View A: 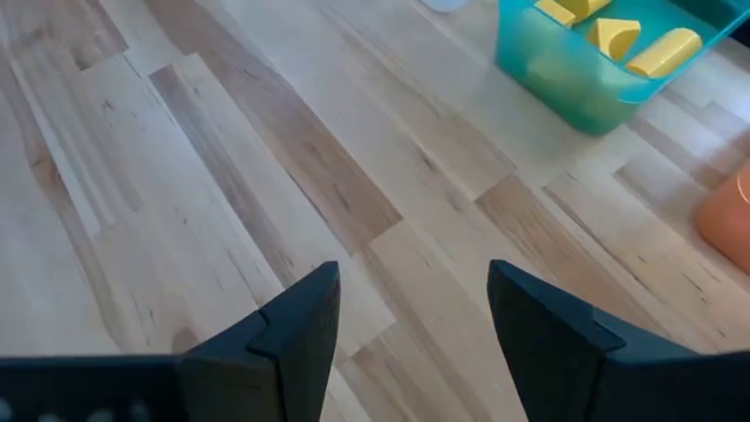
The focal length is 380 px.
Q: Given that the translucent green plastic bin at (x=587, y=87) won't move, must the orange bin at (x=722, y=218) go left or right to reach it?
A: left
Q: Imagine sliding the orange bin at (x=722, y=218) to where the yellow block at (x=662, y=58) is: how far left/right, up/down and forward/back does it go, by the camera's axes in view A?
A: left 0.5 cm; up 11.3 cm; forward 4.2 cm
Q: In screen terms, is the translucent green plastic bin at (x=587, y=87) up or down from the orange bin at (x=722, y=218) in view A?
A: up
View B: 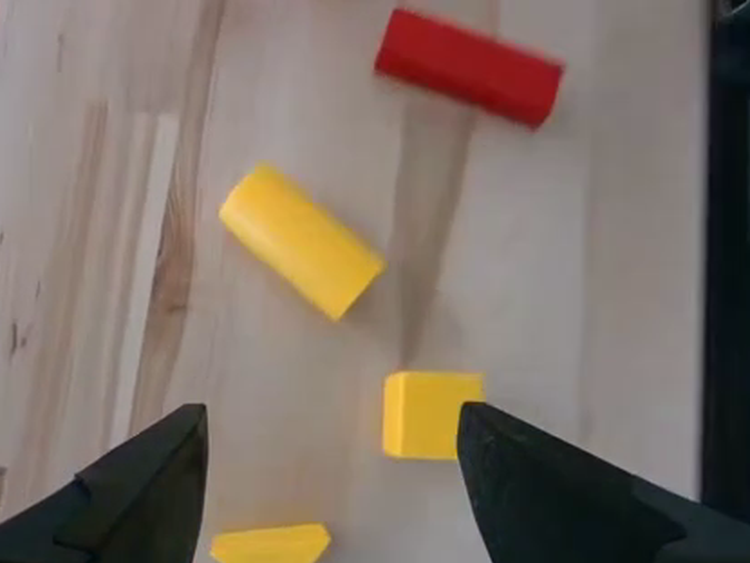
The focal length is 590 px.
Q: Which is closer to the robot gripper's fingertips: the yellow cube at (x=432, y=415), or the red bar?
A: the yellow cube
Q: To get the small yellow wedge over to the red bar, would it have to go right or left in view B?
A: right
